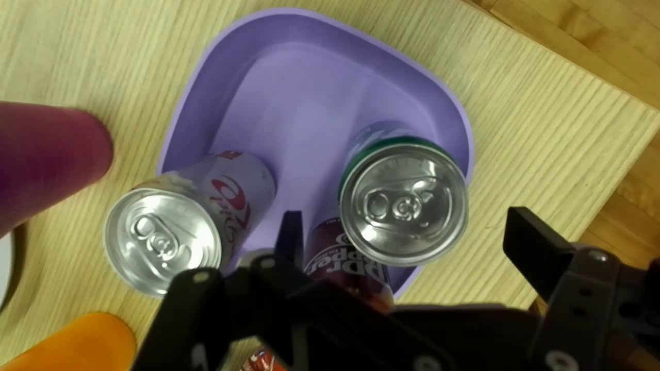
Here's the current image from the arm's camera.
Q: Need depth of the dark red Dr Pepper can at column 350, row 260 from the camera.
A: 18.8 centimetres
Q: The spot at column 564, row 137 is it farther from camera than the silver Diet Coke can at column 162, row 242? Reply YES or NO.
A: YES
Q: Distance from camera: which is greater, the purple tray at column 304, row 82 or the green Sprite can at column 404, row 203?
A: the purple tray
